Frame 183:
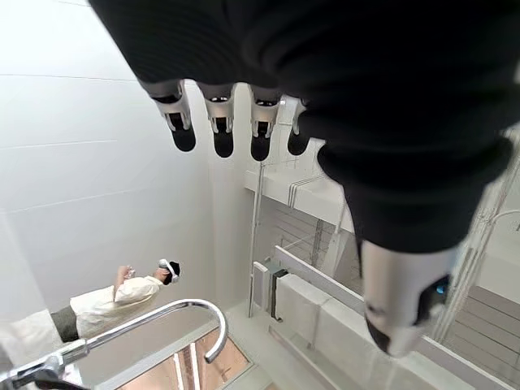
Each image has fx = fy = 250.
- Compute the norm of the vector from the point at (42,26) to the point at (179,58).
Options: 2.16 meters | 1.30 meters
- 2.16 meters
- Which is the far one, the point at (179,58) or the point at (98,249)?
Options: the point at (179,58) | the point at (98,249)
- the point at (98,249)
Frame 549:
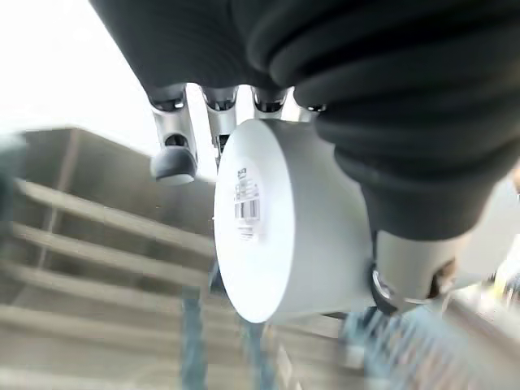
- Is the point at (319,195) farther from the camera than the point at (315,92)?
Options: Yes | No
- Yes
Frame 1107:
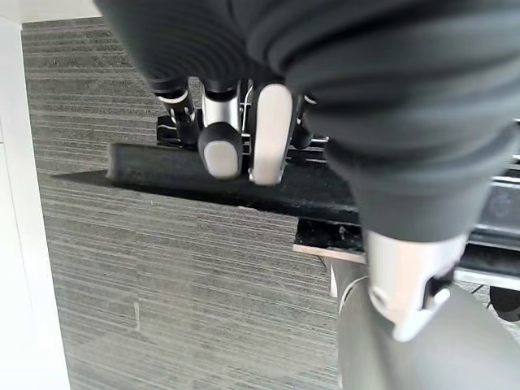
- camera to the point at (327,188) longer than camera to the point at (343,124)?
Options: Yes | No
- Yes
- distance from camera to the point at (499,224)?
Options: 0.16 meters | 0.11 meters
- 0.11 meters
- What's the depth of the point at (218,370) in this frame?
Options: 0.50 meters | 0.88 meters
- 0.88 meters
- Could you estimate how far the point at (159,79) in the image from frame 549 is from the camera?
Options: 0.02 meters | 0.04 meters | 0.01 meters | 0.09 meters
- 0.09 meters
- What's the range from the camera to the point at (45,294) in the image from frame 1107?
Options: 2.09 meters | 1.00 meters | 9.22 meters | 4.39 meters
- 1.00 meters
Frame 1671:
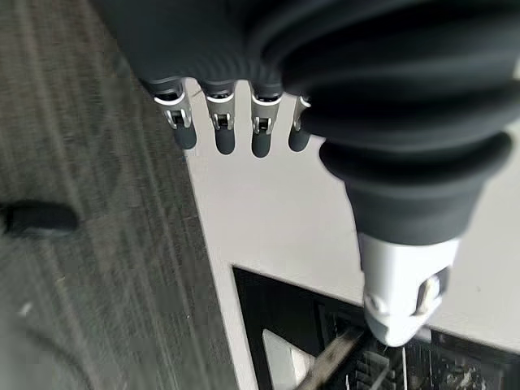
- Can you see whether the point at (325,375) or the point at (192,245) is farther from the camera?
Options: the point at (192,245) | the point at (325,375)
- the point at (192,245)
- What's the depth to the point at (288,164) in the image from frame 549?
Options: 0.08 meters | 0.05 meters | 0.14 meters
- 0.08 meters
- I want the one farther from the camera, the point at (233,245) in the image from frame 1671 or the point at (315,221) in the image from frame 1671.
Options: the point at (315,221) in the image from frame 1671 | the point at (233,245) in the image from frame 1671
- the point at (233,245) in the image from frame 1671
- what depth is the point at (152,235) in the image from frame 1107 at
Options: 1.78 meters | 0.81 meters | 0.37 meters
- 0.81 meters
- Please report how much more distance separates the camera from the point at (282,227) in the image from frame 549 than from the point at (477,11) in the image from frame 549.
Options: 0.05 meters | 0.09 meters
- 0.05 meters
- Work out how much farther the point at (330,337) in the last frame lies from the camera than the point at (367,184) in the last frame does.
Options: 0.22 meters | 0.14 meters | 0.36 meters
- 0.36 meters
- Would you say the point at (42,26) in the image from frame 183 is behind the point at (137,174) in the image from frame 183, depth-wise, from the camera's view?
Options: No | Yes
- No
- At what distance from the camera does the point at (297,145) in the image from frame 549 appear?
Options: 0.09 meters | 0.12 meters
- 0.09 meters
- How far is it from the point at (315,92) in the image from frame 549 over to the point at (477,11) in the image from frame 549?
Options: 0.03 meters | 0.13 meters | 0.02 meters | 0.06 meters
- 0.03 meters
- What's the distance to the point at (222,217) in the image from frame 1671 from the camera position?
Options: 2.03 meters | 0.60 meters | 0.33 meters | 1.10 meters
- 0.60 meters
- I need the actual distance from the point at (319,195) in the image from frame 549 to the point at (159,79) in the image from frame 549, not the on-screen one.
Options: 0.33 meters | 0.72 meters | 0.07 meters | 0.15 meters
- 0.07 meters
